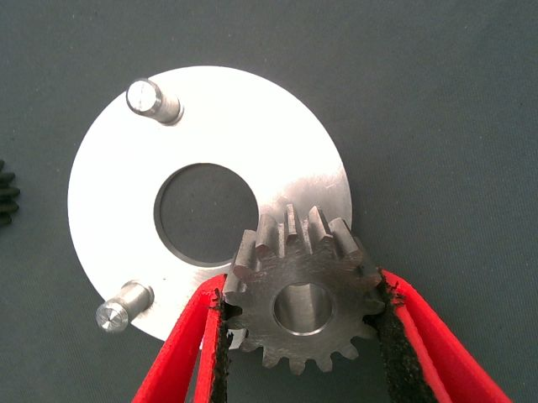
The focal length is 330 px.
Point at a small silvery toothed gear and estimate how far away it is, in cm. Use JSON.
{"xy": [299, 281], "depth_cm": 7.9}
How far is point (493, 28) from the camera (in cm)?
14.3
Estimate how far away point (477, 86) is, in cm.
14.5
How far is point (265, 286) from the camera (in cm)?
8.0
